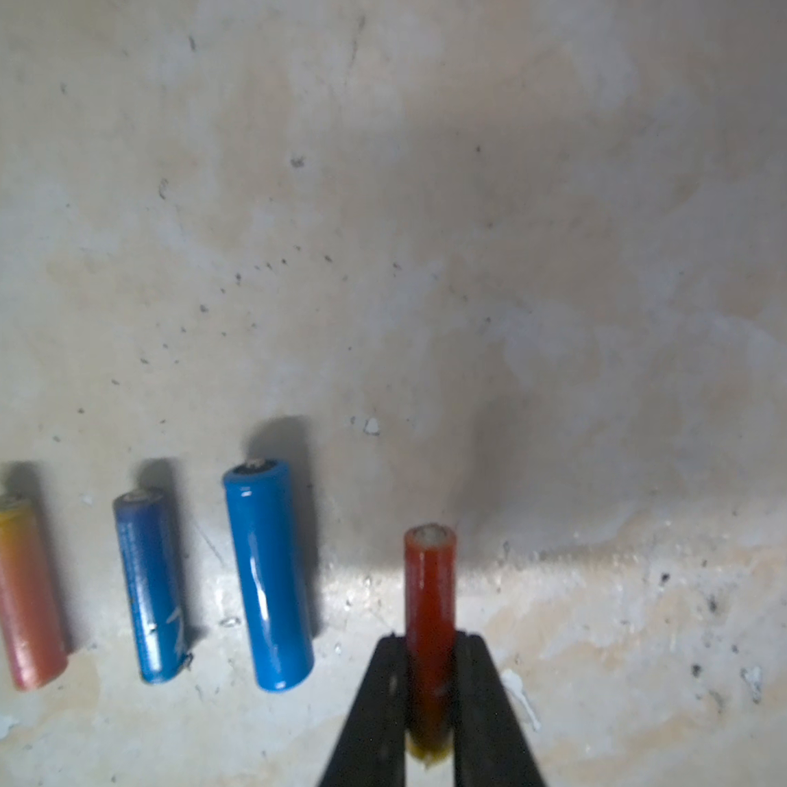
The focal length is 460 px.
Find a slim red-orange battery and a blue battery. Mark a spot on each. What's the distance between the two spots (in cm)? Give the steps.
Slim red-orange battery: at (15, 558), depth ≈ 10.1 cm
Blue battery: at (257, 484), depth ≈ 9.6 cm
Gap in the image plane ≈ 5.7 cm
Depth gap = 10.1 - 9.6 = 0.5 cm
Distance = √(gap in the image plane² + depth gap²) = √(5.7² + 0.5²) = 5.7 cm
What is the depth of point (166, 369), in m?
0.10
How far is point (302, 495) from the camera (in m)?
0.11
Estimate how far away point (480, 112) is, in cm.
9.7
